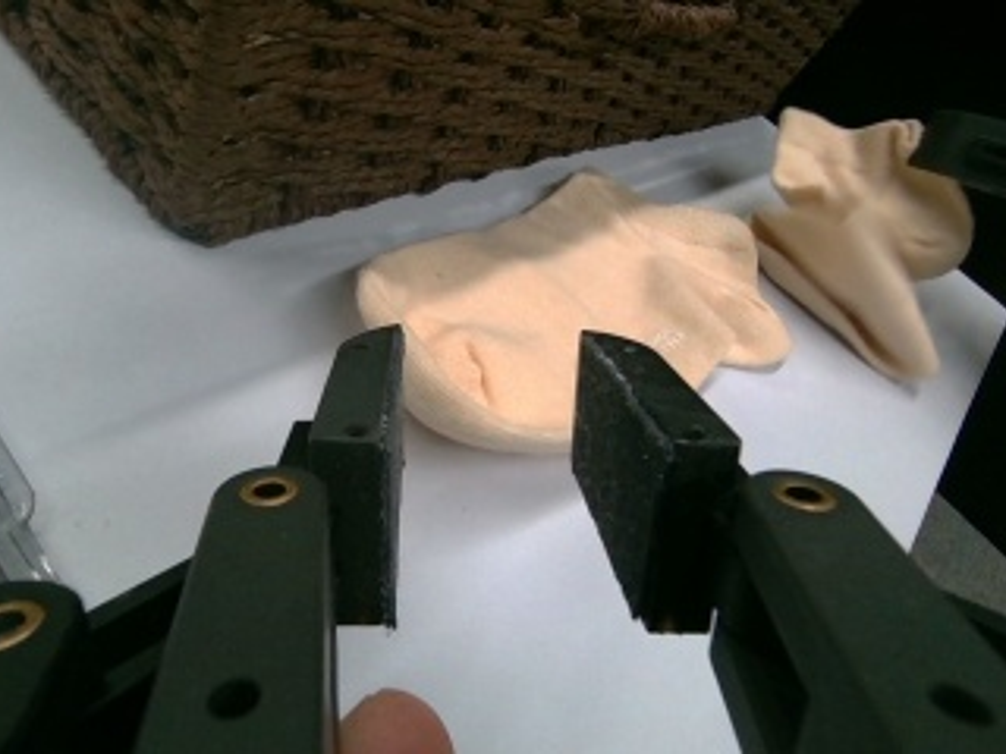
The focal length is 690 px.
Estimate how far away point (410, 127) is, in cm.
19.0
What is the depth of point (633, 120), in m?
0.290
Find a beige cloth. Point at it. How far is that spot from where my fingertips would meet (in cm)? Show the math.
Where the fingertips would meet: pixel (484, 389), depth ≈ 11.2 cm
Beige cloth: pixel (866, 234), depth ≈ 27.0 cm
Forward = object depth − fingertip depth = 27.0 − 11.2 = 15.8 cm
Right of the fingertips ≈ 16.7 cm
Down from the fingertips ≈ -5.9 cm
Straight-line distance = √(forward² + right² + down²) = √(15.8² + 16.7² + (-5.9)²) = 23.7 cm
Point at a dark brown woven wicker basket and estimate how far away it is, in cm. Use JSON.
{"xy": [275, 111], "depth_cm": 15.2}
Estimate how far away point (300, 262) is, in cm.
17.9
